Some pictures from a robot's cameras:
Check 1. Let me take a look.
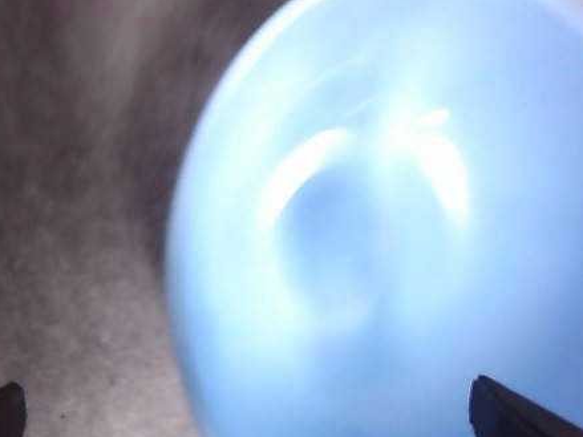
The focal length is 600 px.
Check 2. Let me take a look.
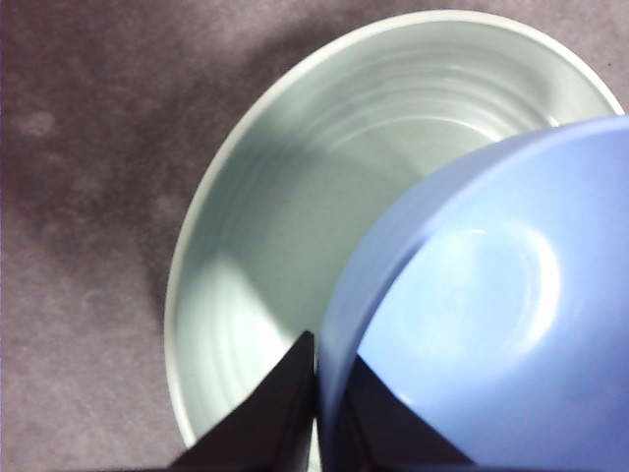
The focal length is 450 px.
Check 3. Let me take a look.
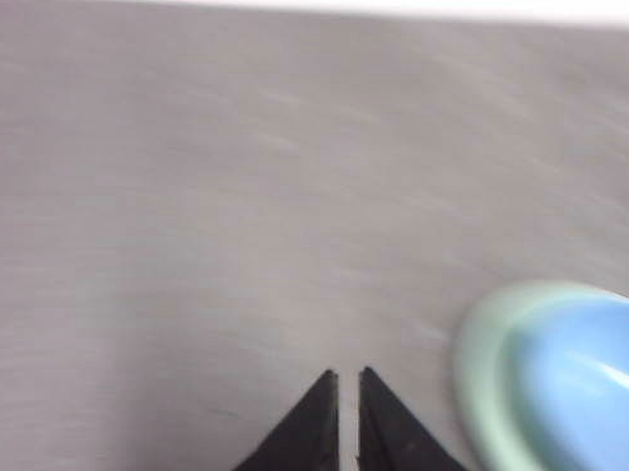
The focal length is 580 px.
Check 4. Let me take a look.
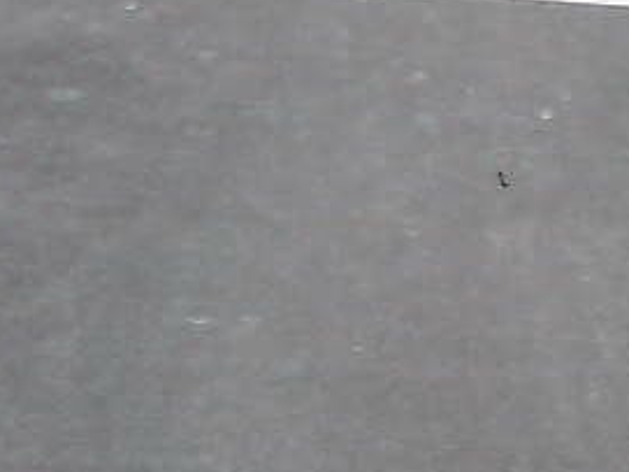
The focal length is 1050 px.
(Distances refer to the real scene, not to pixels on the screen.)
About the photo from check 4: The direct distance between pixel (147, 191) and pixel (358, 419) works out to 6.8 inches.
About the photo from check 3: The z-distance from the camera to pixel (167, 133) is 20.6 inches.
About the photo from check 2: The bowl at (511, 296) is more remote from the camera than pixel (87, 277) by 1.0 inches.
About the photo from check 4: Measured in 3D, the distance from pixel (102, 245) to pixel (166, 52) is 8.3 inches.
